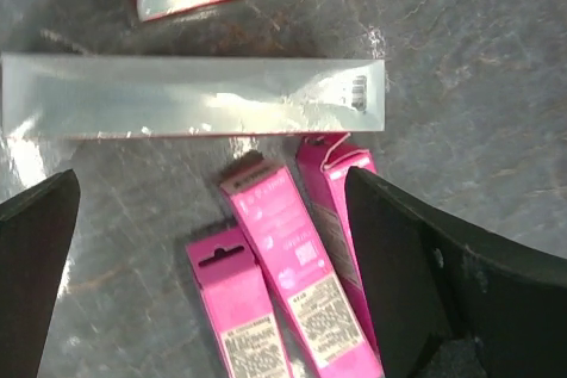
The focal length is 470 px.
How far does the box at pixel 226,271 sit to either side of the jaws? -> 0.008 m to the right
Determine if the end effector, advanced 0.05 m along its pointing direction, would still be short of the box at pixel 226,271. -> no
